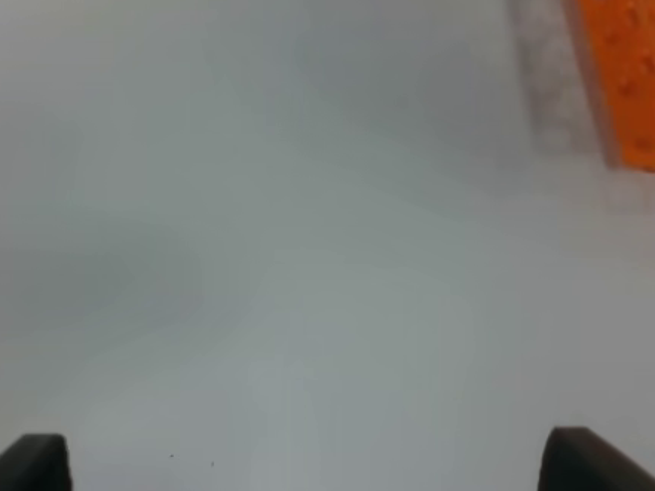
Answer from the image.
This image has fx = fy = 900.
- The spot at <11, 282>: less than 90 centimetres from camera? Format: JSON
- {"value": true}
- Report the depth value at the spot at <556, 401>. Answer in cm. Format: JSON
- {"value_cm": 39}
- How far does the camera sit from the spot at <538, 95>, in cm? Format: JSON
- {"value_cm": 48}
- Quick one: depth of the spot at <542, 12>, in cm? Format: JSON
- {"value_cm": 51}
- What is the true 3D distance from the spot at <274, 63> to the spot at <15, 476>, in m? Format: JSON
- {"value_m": 0.39}
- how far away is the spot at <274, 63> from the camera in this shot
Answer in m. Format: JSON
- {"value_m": 0.48}
